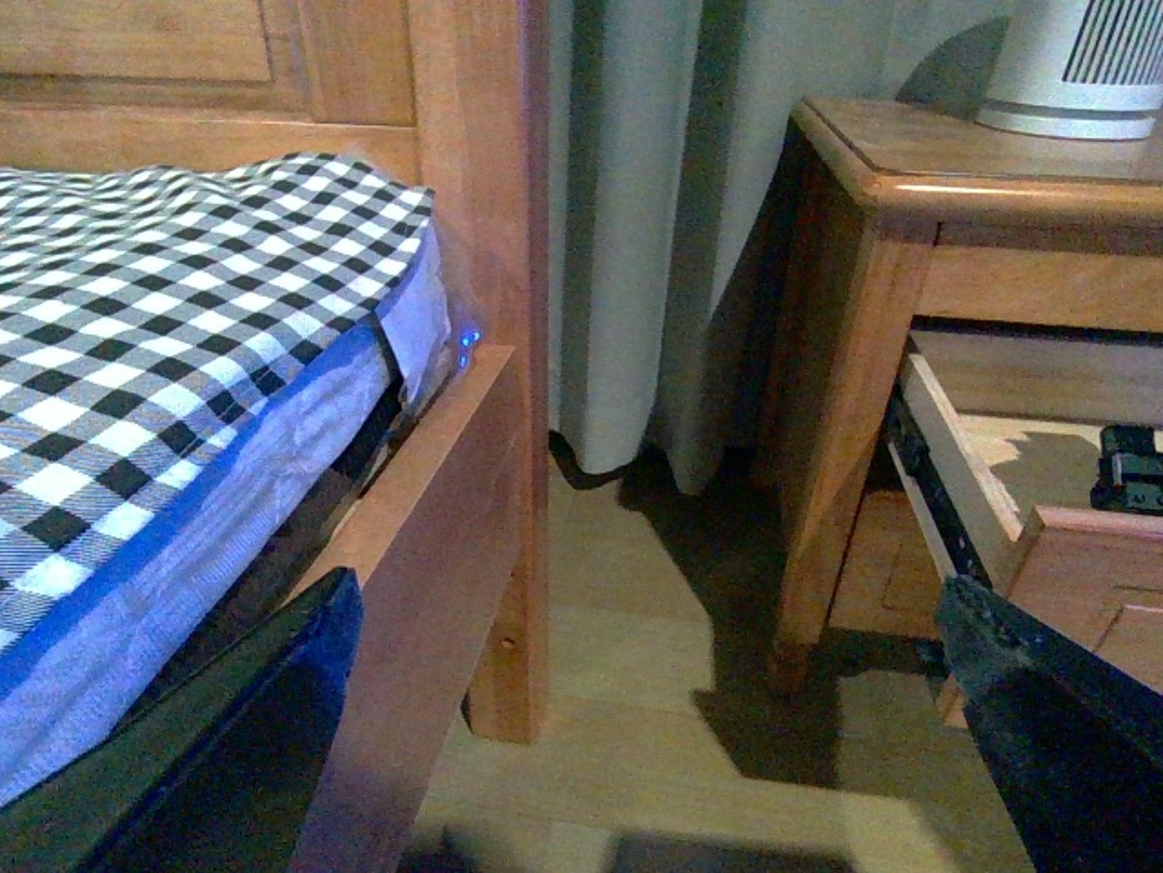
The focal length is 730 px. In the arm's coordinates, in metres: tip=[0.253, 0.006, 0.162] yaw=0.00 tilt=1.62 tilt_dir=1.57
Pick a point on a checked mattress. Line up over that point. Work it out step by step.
Checked mattress: pixel (164, 328)
Spot straight below the gripper: below the image
Error right in the image ≈ -0.137 m
Error up in the image ≈ 0.135 m
Image right, in the arm's axes = (cos(yaw), sin(yaw)) = (cos(0.00), sin(0.00)) = (1.000, 0.000)
Image up, in the arm's axes = (-sin(yaw), cos(yaw)) = (0.000, 1.000)
Move = error right × image right + error up × image up = -0.137 × (1.000, 0.000) + 0.135 × (0.000, 1.000) = (-0.137, 0.135) m
New position = tip + move = (0.253, 0.006) + (-0.137, 0.135) = (0.116, 0.141) m
Length of the move = √((-0.137)² + 0.135²) = 0.192 m
Lined up to begin with (within 0.02 m)? 0.192 ≥ 0.02, so no
